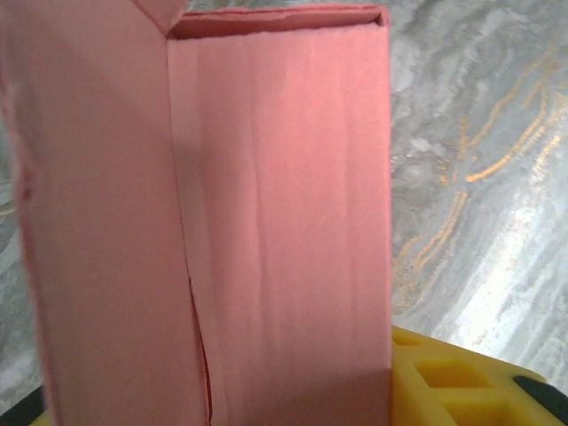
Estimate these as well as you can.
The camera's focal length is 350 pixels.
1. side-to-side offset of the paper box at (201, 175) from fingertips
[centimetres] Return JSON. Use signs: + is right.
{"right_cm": -1.6}
